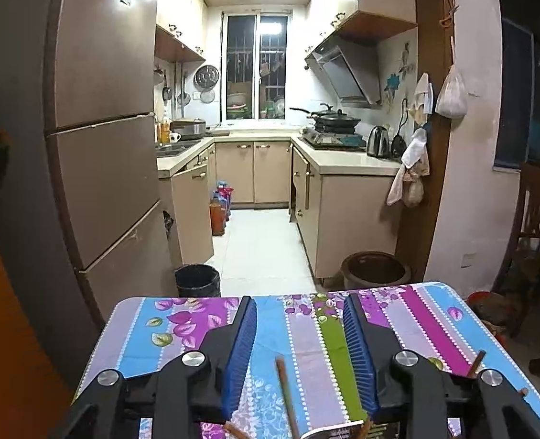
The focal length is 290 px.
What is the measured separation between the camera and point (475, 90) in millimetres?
1093

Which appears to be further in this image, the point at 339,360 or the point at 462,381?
the point at 339,360

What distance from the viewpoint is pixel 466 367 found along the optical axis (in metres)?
0.379

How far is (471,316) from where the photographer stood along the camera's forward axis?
497 millimetres

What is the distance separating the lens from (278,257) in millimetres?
2226

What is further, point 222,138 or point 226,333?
point 222,138

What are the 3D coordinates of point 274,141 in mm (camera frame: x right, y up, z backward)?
(38, 789, -2910)

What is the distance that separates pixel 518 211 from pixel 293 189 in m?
1.943

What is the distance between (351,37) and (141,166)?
1730 mm

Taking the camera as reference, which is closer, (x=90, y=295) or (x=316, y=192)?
(x=90, y=295)

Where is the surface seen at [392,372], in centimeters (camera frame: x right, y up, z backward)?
(3.4, -4.3, -6.9)

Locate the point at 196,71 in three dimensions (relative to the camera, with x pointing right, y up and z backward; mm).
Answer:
(-853, 1645, -2945)

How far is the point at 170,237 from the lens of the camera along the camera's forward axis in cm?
166.0

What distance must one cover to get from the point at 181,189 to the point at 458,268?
66.85 inches

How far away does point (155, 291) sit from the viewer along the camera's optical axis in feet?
3.514

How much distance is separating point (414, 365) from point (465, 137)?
1514 millimetres

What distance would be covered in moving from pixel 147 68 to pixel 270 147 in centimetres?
207.5

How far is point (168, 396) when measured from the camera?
6.2 cm

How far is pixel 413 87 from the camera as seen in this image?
56.46 inches

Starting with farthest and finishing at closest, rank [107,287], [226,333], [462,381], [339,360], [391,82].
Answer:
[391,82], [107,287], [339,360], [226,333], [462,381]

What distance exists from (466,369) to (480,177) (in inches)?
50.75

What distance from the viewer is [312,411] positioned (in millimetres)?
353

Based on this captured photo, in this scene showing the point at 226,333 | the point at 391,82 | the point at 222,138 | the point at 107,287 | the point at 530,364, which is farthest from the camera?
the point at 222,138
